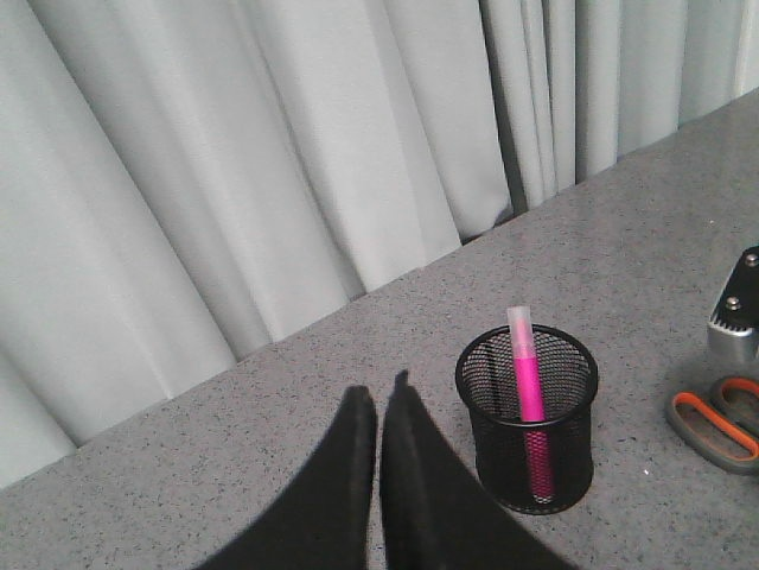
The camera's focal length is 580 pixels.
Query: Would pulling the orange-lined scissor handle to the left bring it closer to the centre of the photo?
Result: yes
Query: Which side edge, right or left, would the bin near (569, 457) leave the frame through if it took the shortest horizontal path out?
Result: right
